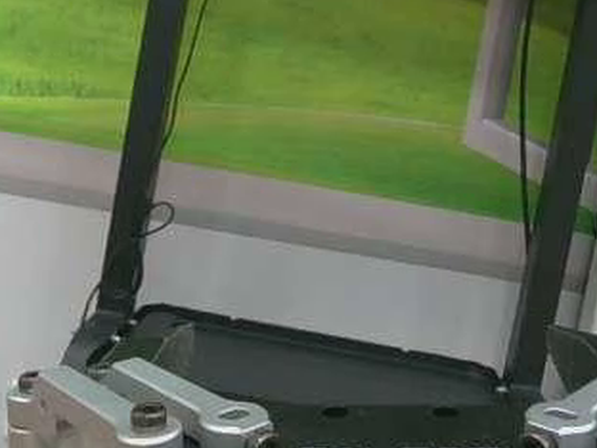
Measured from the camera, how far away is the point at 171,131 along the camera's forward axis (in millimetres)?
1029

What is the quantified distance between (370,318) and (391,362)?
0.11 m

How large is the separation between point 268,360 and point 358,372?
0.11m

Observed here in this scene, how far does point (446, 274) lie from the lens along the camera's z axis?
3.478ft

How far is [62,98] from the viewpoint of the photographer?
40.28 inches

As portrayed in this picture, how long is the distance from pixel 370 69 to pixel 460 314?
14.54 inches

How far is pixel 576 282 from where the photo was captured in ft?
3.46

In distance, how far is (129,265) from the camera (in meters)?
0.93

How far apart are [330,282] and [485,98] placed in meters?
0.34

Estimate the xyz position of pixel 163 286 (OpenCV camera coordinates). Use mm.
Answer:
(-187, 86, 1066)

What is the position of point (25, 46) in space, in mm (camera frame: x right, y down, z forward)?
(-367, -239, 1012)

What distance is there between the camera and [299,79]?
3.339 ft

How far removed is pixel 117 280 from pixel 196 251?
153 mm

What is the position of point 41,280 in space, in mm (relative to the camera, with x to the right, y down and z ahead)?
(-355, 77, 1062)

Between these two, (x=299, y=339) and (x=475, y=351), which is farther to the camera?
(x=475, y=351)

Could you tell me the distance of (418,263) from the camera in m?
1.06

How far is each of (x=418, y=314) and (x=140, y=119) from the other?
47.0 centimetres

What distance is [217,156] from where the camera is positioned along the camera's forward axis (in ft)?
3.40

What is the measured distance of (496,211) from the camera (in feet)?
3.43
